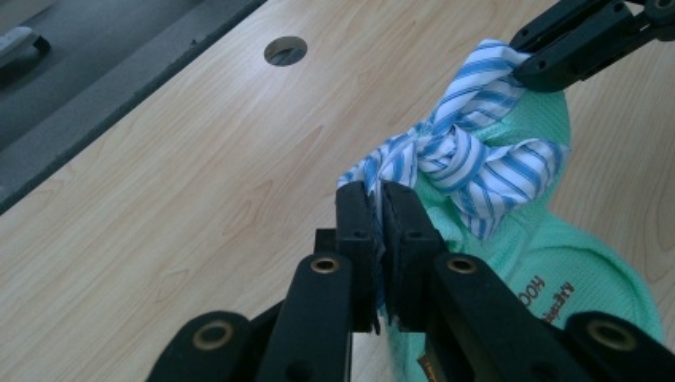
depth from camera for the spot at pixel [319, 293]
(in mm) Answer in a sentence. The camera's distance to the spot at pixel [319, 293] comes out to 63 mm.
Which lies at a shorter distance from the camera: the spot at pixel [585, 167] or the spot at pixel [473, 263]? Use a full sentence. Of the spot at pixel [585, 167] and the spot at pixel [473, 263], the shallower in depth is the spot at pixel [473, 263].
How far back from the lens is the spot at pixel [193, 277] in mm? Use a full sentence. The distance from the camera to the spot at pixel [193, 277] is 268 mm.
